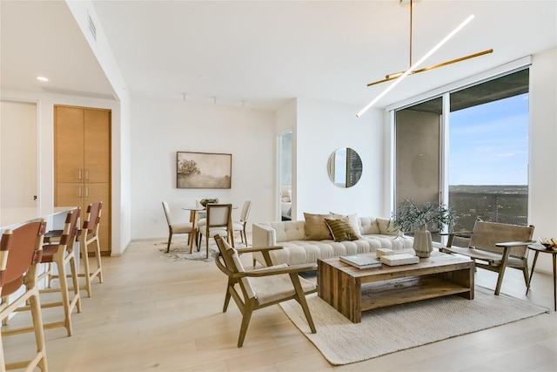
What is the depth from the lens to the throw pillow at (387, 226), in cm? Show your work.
Edges: (376, 218), (398, 234)
Real size across the view ≈ 44.9 cm
Size in the image = √((398 − 376)² + (234 − 218)²) = 27 px
Focal length ≈ 270 px
Distance from the camera = focal length × real size / size in the image = 270 × 44.9 / 27 = 449.0 cm
